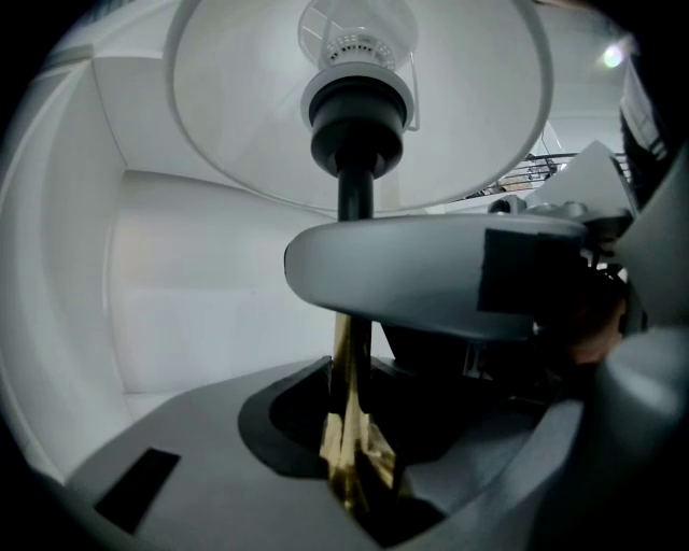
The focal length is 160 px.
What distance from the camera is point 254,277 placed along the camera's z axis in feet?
1.103

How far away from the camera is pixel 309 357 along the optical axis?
0.419m

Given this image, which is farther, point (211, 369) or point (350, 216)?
point (211, 369)

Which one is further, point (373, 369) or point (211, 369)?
point (211, 369)

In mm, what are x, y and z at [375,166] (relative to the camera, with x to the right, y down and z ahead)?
(19, -67, 87)

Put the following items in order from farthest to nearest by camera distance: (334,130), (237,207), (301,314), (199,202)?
1. (301,314)
2. (237,207)
3. (199,202)
4. (334,130)

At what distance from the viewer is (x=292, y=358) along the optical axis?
1.267ft

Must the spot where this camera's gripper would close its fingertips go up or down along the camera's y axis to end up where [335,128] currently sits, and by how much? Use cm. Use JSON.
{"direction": "up", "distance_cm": 13.7}

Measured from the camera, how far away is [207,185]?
25.0cm

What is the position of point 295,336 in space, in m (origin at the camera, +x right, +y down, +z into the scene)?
(-0.128, 0.160, 0.399)

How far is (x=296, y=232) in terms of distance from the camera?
1.343ft

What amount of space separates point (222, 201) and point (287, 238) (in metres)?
0.174

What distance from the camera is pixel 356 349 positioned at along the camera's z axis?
85 mm

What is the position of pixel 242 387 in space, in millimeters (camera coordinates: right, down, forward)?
(-224, 248, 279)

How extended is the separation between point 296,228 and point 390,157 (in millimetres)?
363

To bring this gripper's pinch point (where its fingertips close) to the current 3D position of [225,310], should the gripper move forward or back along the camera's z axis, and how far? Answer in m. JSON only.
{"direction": "forward", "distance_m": 0.180}

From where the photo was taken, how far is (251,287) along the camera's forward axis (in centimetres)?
33.1

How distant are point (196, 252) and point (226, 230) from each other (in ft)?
0.248

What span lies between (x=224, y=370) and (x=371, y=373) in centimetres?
36.4

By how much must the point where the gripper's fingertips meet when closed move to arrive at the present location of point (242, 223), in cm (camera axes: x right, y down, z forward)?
(-23.2, -16.8, 20.4)

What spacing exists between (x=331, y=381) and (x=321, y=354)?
397 millimetres

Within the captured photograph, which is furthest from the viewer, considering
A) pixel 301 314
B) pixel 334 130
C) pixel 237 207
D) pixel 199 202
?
pixel 301 314

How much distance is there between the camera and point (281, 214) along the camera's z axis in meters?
0.377

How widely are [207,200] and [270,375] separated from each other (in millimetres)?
420

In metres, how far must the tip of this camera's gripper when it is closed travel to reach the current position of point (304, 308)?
0.334

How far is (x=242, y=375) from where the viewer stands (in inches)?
11.68
